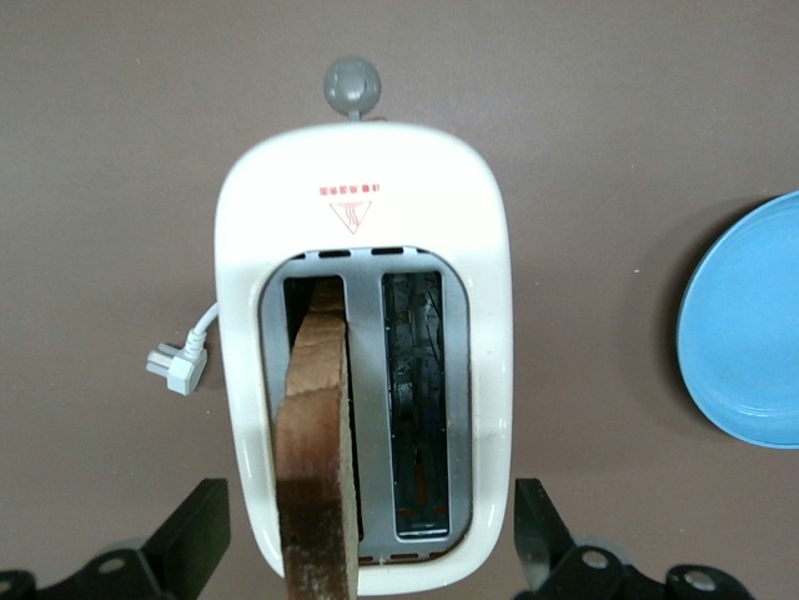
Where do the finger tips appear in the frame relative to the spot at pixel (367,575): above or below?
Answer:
above
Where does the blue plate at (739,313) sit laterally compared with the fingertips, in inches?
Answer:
right: 11
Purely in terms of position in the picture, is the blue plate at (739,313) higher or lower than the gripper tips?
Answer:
higher
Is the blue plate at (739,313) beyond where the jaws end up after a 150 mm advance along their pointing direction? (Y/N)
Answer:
Y
